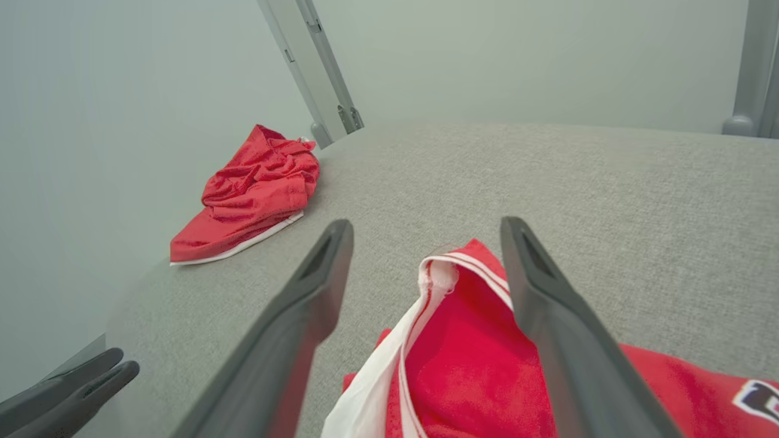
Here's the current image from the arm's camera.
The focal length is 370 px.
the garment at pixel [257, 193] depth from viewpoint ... 408 mm
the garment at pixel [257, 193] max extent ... 196 mm
